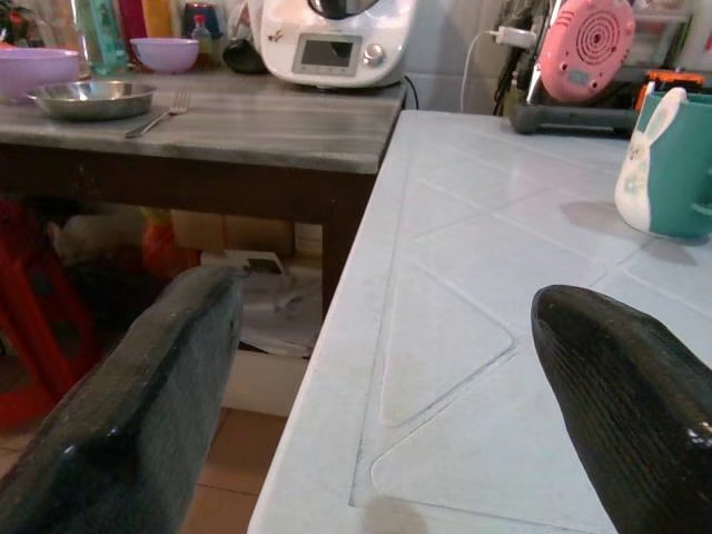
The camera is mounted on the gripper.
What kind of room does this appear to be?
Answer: A kitchen
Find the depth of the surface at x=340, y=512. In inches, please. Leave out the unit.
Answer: 5.5
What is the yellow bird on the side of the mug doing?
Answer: It's a white rabbit, not a yellow bird.
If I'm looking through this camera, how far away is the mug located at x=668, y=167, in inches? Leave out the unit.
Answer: 11.8
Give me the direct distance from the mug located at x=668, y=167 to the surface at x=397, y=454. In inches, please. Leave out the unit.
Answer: 10.7
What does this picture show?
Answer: Two dark gripper fingers reach over the edge of a white table, with a mug and a pink device on it and a grey-topped table holding bowls, a fork and a white kitchen appliance behind.
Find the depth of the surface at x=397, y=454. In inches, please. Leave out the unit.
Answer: 6.2
